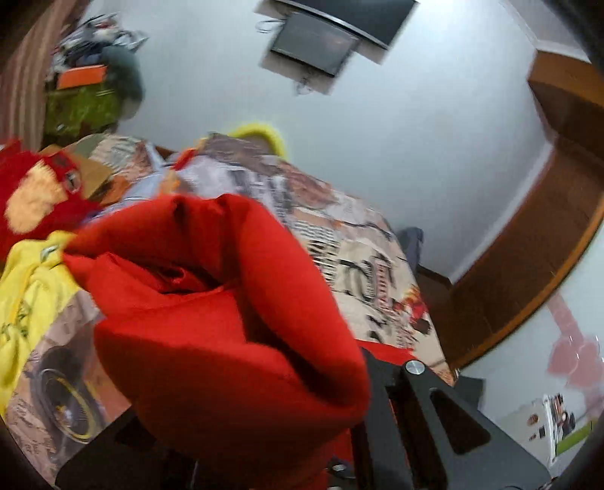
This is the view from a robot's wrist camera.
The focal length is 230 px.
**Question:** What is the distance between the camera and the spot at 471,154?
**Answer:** Around 123.0 cm.

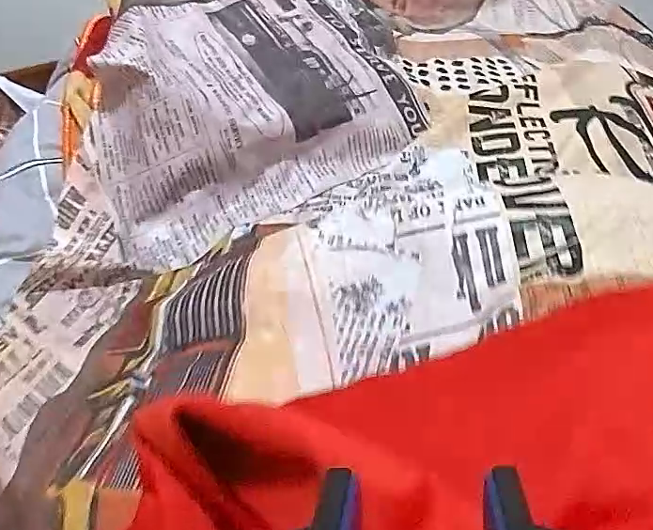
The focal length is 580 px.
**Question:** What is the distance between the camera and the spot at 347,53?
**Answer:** Around 51.3 cm.

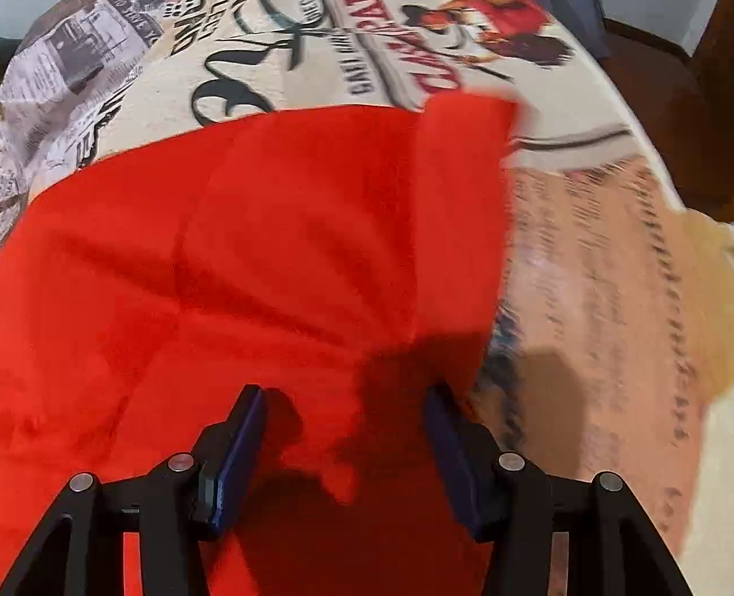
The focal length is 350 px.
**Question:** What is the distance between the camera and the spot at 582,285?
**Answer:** Around 14.2 cm.

